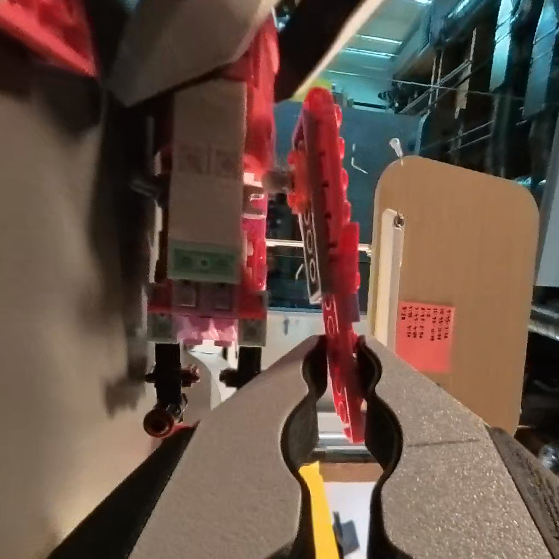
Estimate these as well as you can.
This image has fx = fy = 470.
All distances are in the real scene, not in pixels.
The vector from the spot at (326, 123) to the spot at (183, 327) has a length of 61 mm.
The vector from the spot at (130, 91) to the spot at (123, 9) has a length of 30 mm.
The vector from the spot at (417, 318) to the spot at (69, 349) has a length of 465 mm.
In camera coordinates, the spot at (326, 123) has a depth of 125 mm.
The z-distance from the camera to the spot at (123, 9) is 131 mm.
For the spot at (183, 327) versus the spot at (417, 318), the deeper object is the spot at (417, 318).
Checking the spot at (69, 349) against the spot at (452, 174), the one with less depth is the spot at (69, 349).
The spot at (130, 91) is at a depth of 113 mm.
